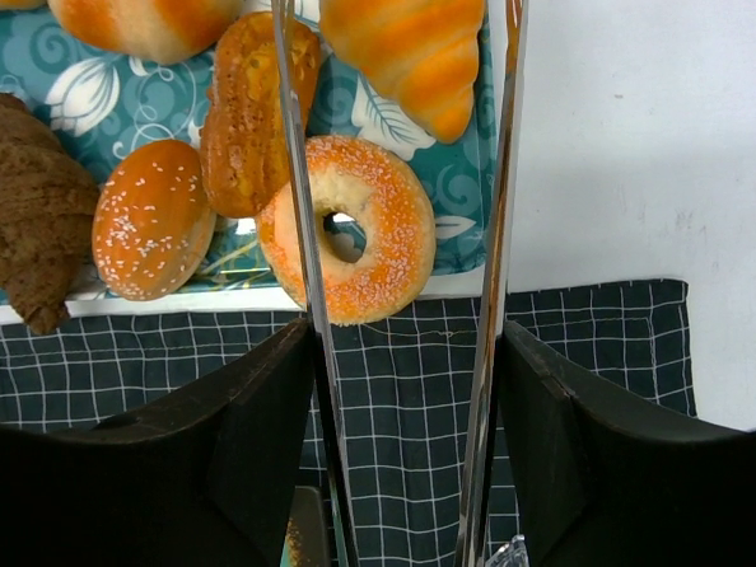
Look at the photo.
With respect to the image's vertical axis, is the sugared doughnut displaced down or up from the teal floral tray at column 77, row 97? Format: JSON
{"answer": "down"}
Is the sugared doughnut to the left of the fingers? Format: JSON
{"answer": true}
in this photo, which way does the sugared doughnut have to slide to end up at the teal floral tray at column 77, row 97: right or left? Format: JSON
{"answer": "left"}
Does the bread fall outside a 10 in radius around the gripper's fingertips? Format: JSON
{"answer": false}
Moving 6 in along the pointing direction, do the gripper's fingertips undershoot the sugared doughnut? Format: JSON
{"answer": false}
